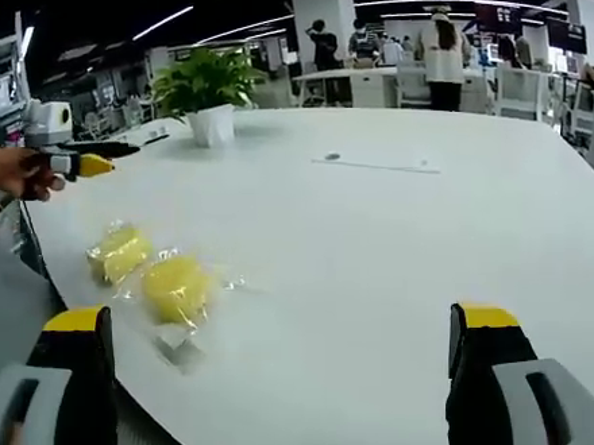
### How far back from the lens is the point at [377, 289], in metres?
0.299 metres

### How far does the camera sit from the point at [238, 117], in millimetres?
1261 millimetres

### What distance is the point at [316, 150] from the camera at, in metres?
0.706 metres

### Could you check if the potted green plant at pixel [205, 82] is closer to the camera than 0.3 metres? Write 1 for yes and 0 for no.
0

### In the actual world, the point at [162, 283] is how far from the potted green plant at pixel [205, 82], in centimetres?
66.9 centimetres

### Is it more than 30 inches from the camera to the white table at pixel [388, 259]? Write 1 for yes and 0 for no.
0

